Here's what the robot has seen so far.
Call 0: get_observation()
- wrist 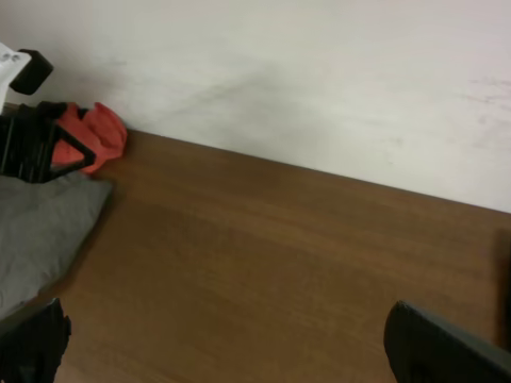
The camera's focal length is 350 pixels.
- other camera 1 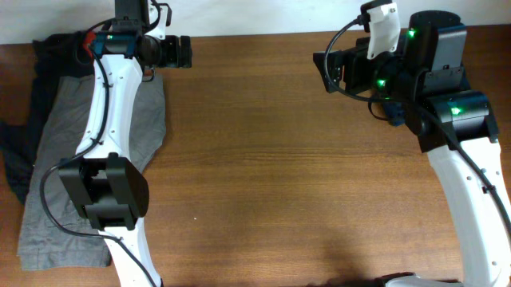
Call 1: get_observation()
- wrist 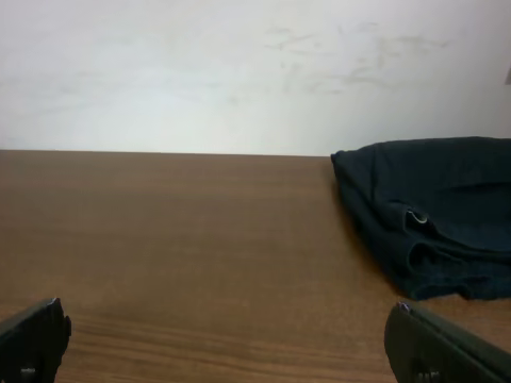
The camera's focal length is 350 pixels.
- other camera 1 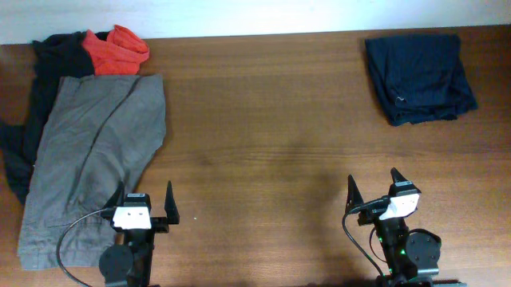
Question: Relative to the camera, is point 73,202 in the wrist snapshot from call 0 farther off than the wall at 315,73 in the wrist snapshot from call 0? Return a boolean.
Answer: true

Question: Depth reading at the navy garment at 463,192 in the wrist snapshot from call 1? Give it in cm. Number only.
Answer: 42.3

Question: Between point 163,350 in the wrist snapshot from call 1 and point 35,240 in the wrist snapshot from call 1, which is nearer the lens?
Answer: point 163,350 in the wrist snapshot from call 1

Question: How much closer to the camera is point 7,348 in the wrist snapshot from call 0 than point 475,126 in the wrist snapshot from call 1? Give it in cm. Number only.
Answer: 52.1

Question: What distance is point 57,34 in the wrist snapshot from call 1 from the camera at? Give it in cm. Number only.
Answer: 54.5

